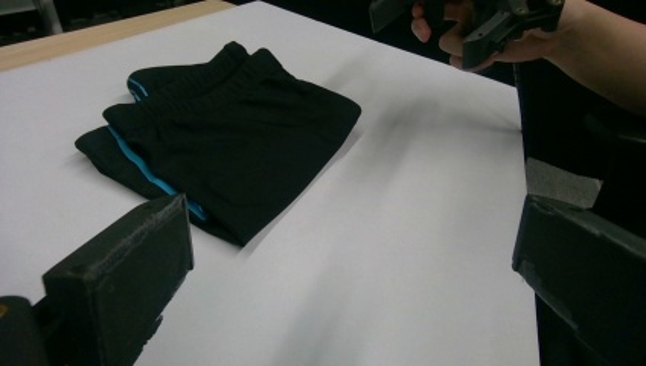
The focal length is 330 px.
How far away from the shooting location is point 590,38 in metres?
0.34

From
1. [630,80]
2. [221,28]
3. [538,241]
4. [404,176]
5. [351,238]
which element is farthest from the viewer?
[221,28]

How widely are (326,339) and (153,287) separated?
148mm

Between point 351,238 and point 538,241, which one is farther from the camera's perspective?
point 351,238

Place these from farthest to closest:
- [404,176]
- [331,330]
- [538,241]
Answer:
[404,176]
[331,330]
[538,241]

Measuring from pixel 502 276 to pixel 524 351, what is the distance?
0.179 feet

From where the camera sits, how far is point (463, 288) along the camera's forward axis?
235mm

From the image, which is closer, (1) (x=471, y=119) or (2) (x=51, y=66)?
(2) (x=51, y=66)

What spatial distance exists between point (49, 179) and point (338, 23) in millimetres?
624

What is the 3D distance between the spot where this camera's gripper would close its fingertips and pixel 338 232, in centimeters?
14.2

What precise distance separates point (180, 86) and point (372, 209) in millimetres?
213

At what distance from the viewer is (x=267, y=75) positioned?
341mm

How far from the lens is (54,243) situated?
20.4 cm

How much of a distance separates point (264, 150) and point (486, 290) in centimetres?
20.6

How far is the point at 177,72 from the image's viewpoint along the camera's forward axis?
0.33m

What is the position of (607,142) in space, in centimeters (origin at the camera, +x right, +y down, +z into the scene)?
(33.8, -4.9, 39.1)

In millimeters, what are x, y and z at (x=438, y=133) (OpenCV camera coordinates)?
(135, -58, 388)

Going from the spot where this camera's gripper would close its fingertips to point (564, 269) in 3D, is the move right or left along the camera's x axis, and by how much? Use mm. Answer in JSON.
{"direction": "right", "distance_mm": 42}

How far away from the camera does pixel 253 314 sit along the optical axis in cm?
19.5

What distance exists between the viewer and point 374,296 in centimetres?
21.8

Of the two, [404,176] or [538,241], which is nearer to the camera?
[538,241]

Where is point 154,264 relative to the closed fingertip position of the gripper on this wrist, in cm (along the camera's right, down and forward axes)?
(-4.4, 0.9, -4.6)

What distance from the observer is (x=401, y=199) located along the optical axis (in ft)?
0.96

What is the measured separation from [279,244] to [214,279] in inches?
1.96

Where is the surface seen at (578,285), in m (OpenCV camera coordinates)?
(0.052, 0.021, 0.067)

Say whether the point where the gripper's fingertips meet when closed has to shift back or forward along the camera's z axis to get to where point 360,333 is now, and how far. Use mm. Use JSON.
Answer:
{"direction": "forward", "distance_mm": 85}

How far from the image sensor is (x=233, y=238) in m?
0.23
